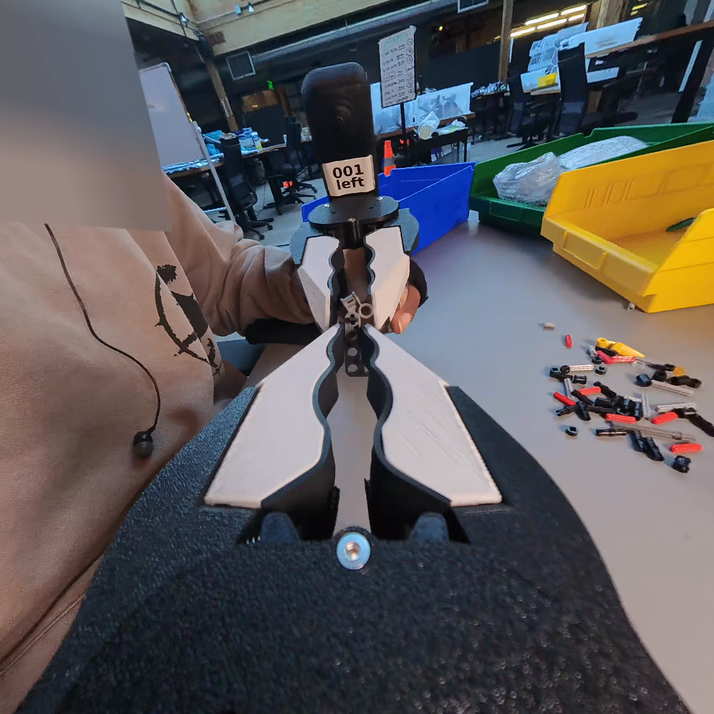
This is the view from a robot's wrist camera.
Q: i need the depth for the spot at pixel (233, 144)
(in m) Roughly is fine.
A: about 3.09 m
Q: i need the depth for the spot at pixel (451, 375)
(in m) Roughly is fine.
A: about 0.29 m
Q: Measure how far the spot at pixel (269, 237) and the spot at pixel (649, 516) are from each other. (in m) Roughly is fine.
A: about 3.94 m
Q: In this picture, how far from the camera is the spot at pixel (8, 410)? (in m) Roughly is fine.
A: about 0.16 m
Q: Which lies at a shorter distance from the camera: the spot at pixel (269, 237) or the spot at pixel (649, 516)?
A: the spot at pixel (649, 516)
Q: Say the depth of the spot at pixel (376, 211). (in m) Roughly is fine.
A: about 0.23 m
Q: I want to know how far the spot at pixel (553, 43) is from the camera. (in m) Roughly is fine.
A: about 3.84 m
